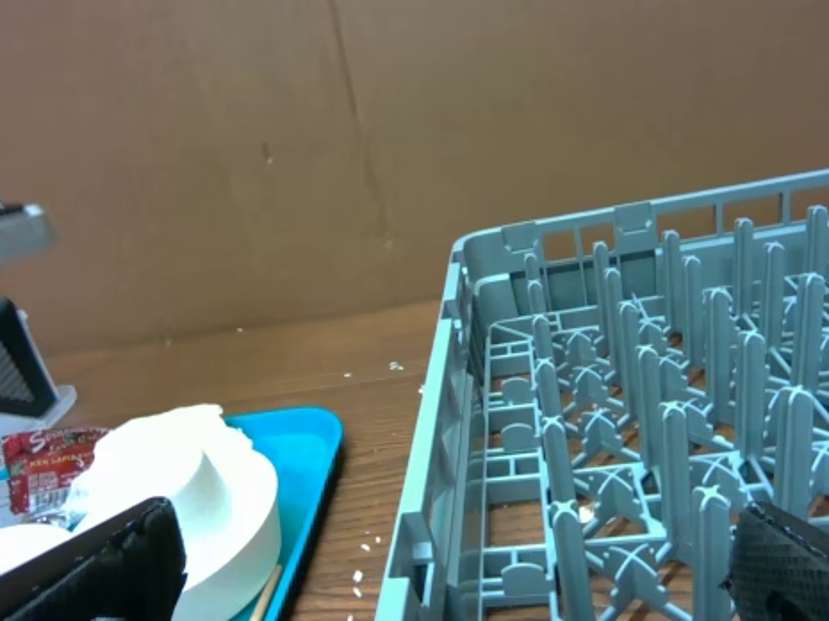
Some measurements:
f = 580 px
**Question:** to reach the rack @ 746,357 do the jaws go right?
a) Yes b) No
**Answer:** a) Yes

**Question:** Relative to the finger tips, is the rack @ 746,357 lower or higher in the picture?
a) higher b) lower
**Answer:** a) higher

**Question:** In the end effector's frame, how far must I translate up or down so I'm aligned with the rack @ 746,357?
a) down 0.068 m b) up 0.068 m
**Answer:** a) down 0.068 m

